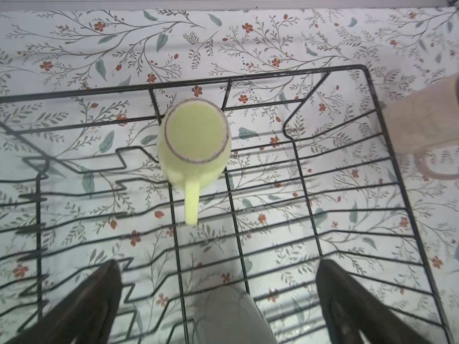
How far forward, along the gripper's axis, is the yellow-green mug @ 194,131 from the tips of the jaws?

107 mm.

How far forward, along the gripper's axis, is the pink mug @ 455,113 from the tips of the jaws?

192 mm.

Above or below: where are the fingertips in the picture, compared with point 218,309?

Above.

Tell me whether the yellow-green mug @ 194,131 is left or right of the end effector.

Left.

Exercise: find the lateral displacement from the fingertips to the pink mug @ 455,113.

Right: 283 mm.

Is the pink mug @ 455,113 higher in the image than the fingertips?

Yes.

